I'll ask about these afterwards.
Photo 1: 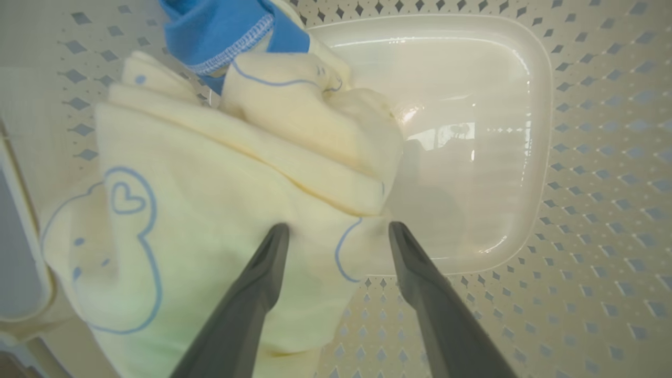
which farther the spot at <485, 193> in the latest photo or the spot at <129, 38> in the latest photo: the spot at <485, 193> in the latest photo
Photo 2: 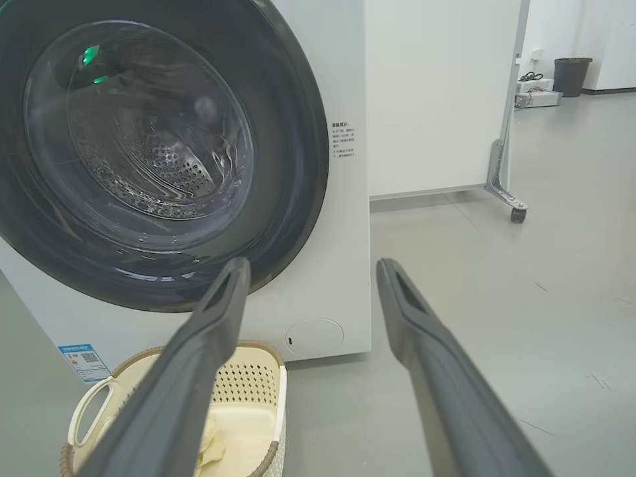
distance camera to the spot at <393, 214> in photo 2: 121.7 centimeters
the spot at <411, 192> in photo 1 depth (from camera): 21.0 centimeters
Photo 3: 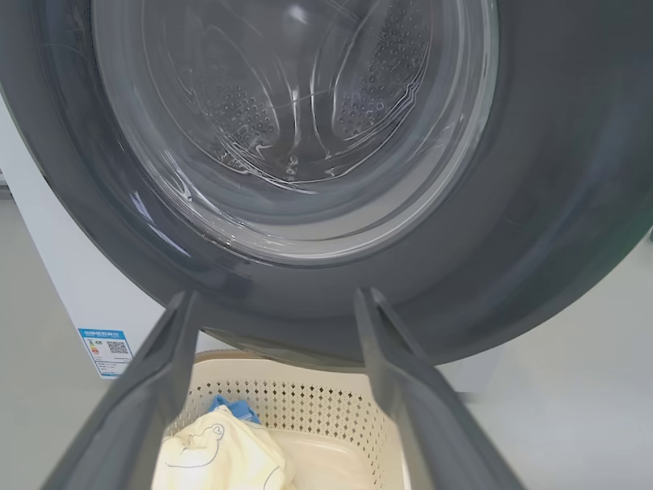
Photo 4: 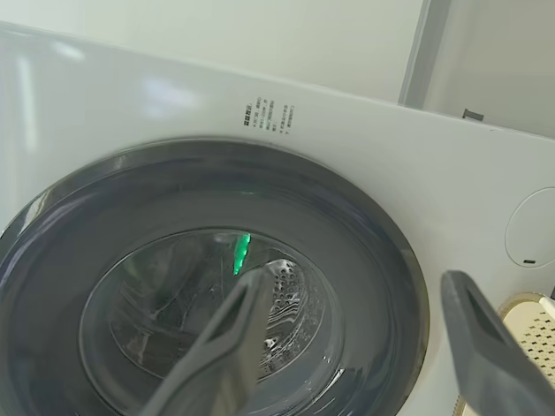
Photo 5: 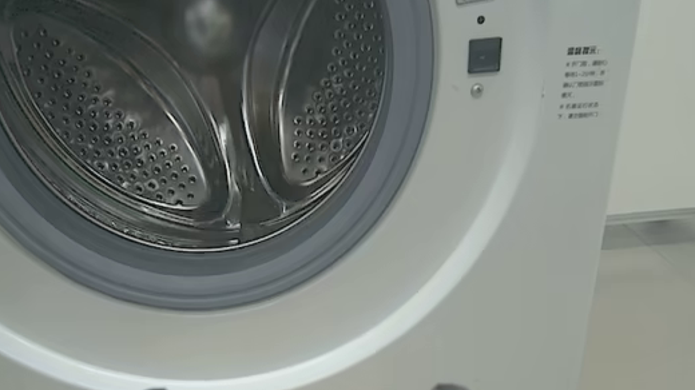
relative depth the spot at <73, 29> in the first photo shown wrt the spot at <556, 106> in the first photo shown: -6.1 centimeters
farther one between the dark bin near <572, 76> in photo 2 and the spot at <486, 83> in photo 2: the dark bin near <572, 76> in photo 2
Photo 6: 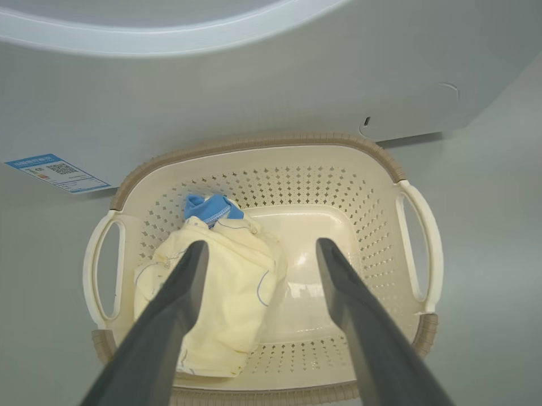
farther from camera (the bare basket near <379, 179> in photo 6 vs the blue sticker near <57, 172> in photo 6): the blue sticker
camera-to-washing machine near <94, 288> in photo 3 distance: 45.0 centimeters
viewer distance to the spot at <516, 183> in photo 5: 47.7 centimeters
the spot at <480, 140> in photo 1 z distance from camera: 19.5 centimeters
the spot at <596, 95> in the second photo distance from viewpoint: 273.2 centimeters
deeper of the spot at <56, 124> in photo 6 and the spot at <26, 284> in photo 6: the spot at <26, 284> in photo 6
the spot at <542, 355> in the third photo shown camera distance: 68.7 centimeters
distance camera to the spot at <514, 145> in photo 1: 19.6 centimeters
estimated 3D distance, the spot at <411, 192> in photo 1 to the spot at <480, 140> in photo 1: 6.5 centimeters
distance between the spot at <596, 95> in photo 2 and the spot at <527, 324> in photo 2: 300.4 centimeters
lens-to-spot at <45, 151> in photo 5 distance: 46.9 centimeters
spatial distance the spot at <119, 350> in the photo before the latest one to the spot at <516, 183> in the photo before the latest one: 32.3 centimeters
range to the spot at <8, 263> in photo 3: 81.2 centimeters
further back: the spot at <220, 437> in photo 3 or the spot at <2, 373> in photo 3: the spot at <2, 373> in photo 3
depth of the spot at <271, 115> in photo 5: 72.0 centimeters
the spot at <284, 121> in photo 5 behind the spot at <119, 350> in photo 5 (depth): 23.3 centimeters
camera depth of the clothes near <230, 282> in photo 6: 24.8 centimeters
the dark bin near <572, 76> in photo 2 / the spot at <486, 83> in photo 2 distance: 222.5 centimeters
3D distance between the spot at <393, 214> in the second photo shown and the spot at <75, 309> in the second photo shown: 100.1 centimeters
